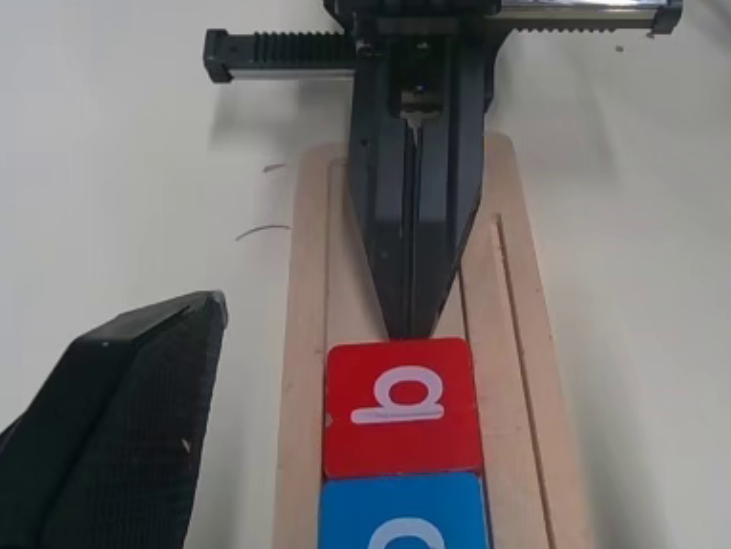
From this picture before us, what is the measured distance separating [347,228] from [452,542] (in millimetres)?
80

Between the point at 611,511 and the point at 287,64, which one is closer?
the point at 611,511

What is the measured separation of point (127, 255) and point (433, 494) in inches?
4.50

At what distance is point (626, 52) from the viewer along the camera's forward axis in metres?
0.242

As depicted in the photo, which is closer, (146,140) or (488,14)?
(488,14)

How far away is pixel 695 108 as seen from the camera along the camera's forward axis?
22.4 cm

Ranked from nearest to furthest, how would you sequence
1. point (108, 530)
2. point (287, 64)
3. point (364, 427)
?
point (108, 530) < point (364, 427) < point (287, 64)

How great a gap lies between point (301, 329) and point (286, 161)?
0.074 metres

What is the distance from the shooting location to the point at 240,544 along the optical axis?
155 millimetres

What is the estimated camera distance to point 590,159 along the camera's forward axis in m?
0.214

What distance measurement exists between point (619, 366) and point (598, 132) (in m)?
0.081

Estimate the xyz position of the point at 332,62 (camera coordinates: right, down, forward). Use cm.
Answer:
(-0.9, -5.7, 20.2)

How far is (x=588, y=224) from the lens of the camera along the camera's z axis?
7.79 inches

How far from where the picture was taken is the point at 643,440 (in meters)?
0.161

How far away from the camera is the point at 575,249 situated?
0.192 meters

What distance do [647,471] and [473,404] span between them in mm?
44

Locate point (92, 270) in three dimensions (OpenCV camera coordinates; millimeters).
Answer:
(-72, -1, 205)

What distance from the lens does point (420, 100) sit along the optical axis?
0.583 ft

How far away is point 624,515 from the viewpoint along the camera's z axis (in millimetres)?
152

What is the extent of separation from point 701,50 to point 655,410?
5.38 inches

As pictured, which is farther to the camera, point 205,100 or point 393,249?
point 205,100

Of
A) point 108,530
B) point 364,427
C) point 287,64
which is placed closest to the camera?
point 108,530

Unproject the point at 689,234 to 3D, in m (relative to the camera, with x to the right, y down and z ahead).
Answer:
(0.086, -0.011, 0.196)
